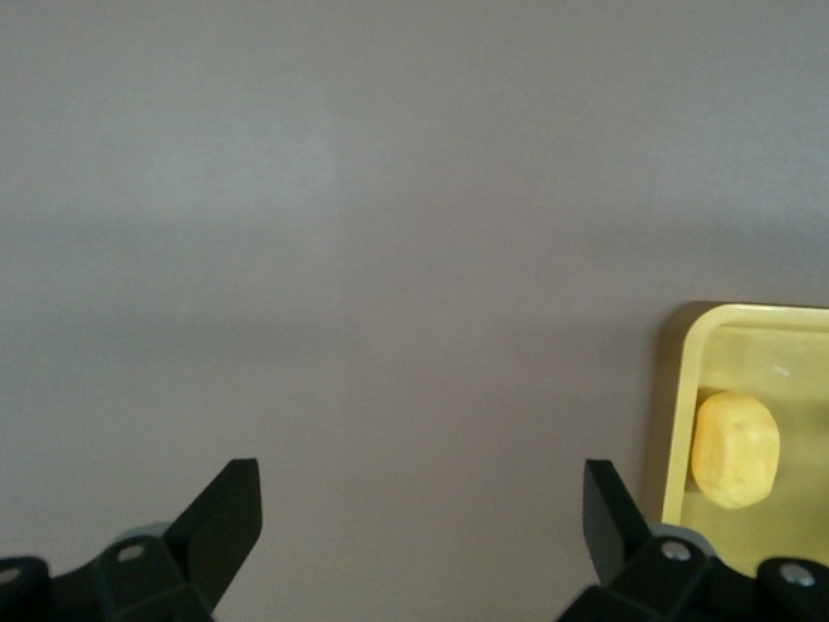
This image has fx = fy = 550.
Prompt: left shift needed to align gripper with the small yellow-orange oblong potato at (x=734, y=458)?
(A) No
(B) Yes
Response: A

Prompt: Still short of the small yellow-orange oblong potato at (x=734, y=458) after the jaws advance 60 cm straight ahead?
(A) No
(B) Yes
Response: A

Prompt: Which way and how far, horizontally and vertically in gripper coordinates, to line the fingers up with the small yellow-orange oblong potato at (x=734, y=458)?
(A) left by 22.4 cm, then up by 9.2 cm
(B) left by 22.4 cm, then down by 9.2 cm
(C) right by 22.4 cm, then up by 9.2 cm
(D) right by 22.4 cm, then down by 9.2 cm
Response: D

